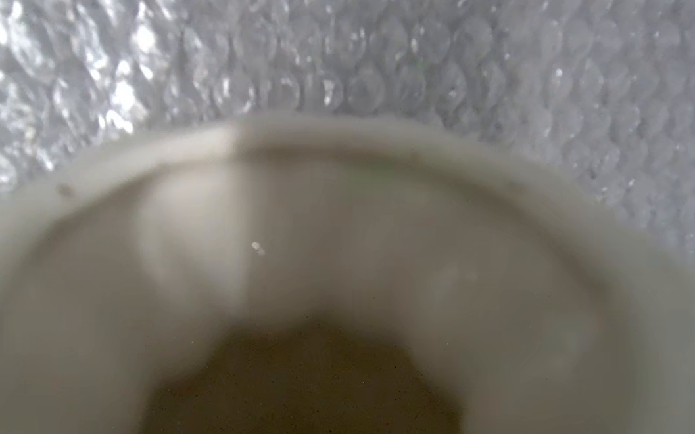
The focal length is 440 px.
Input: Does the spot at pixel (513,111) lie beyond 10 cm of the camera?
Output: Yes.
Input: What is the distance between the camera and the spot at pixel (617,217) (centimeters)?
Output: 13.8 cm.
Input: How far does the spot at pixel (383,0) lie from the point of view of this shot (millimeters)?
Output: That's 102 mm.
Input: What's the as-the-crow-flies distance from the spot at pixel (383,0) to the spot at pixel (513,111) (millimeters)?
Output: I get 43 mm.
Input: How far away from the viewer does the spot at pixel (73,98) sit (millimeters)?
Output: I'd estimate 86 mm.
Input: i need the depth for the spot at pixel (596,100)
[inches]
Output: I'd say 5.0 in.
